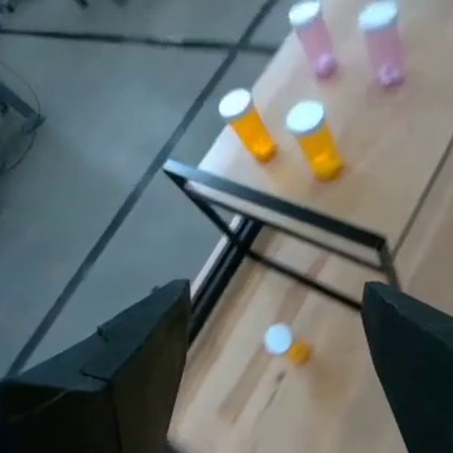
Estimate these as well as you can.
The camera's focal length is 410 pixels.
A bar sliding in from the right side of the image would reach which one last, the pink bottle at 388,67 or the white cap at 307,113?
The white cap

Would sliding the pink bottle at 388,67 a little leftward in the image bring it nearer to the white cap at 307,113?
Yes

